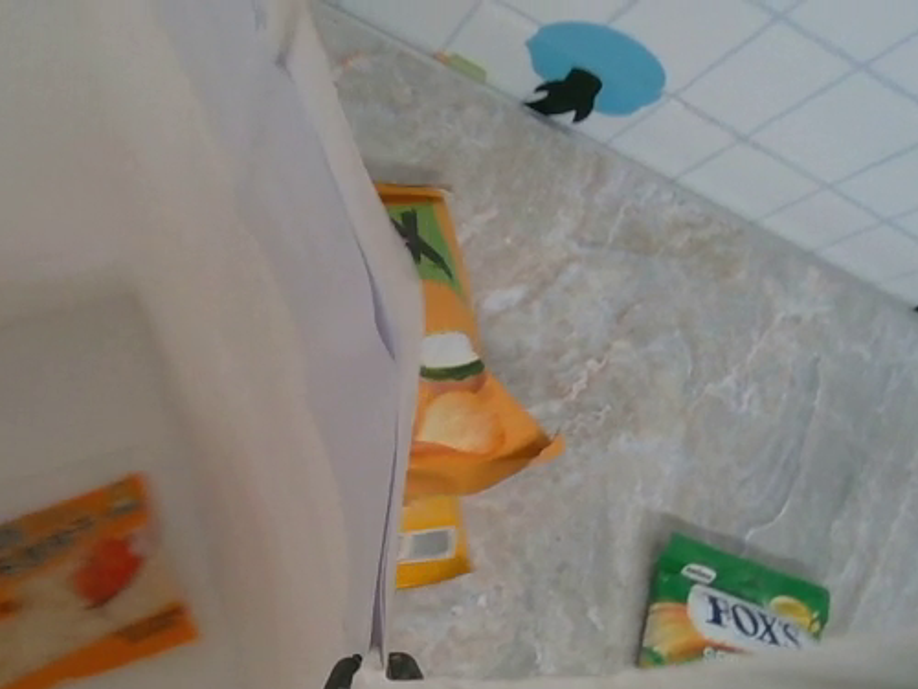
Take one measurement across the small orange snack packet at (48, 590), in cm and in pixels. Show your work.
Physical size: about 6.7 cm
Edge pixels: (23, 517), (79, 676)
Size in the image = sqrt((79 - 23)^2 + (676 - 517)^2) = 169 px
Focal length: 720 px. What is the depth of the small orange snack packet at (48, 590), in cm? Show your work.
Depth = focal length * physical size / size in the image = 720 * 6.7 / 169 = 28.5 cm
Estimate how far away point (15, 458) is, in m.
0.295
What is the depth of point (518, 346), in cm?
41.9
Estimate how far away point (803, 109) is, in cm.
42.5
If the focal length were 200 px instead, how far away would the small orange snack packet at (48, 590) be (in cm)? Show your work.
Depth = focal length * physical size / size in the image = 200 * 6.7 / 169 = 7.9 cm
